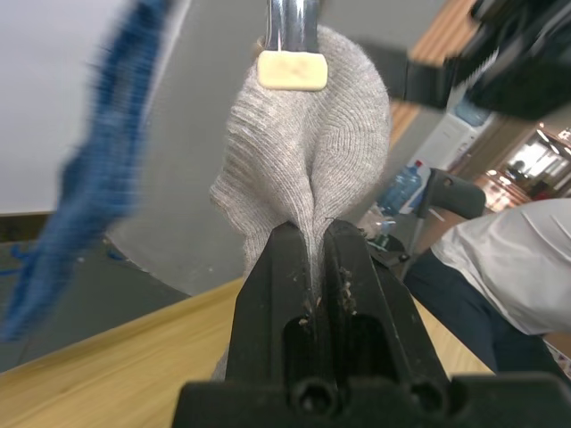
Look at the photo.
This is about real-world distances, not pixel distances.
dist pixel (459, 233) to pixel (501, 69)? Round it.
approx. 86 centimetres
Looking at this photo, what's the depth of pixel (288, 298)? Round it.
approx. 6 centimetres
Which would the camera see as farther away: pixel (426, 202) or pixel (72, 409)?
pixel (426, 202)
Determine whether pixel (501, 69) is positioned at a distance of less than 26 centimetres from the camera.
yes
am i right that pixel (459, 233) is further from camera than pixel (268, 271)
yes
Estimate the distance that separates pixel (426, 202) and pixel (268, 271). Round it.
approx. 90 centimetres
